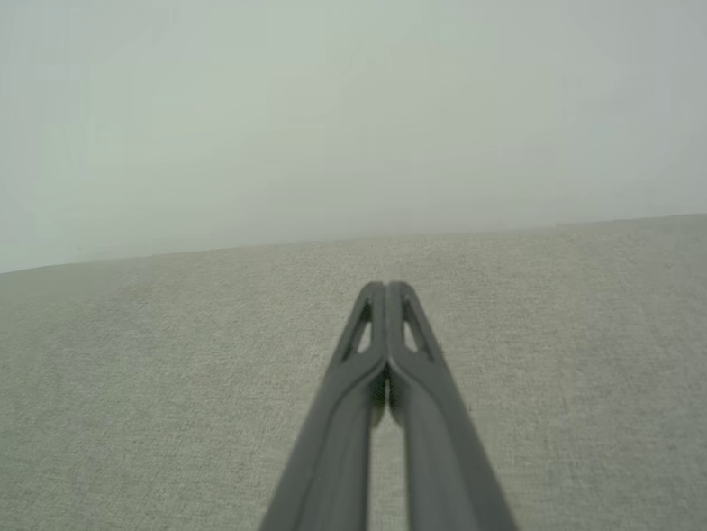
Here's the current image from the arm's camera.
Nearer to camera: the point at (241, 239), or the point at (512, 4)?
=> point at (512, 4)
Nearer to camera: the point at (258, 17), or the point at (614, 439)?
=> point at (614, 439)
Nearer to camera: the point at (511, 32), or the point at (25, 229)?
=> point at (511, 32)
what is distance of the point at (630, 492) to the camera
Report lengths in m. Leave out the unit.
=> 0.187
Distance of the point at (511, 32) relative to the point at (630, 492), in m? Leave out the unit.
=> 0.501
Can you measure the point at (258, 17) to the point at (25, 229), in m? Leave out the unit.
=> 0.627
how far apart the point at (241, 239) and the point at (614, 439)
Report lengths in m. Leave out the unit.
=> 0.638
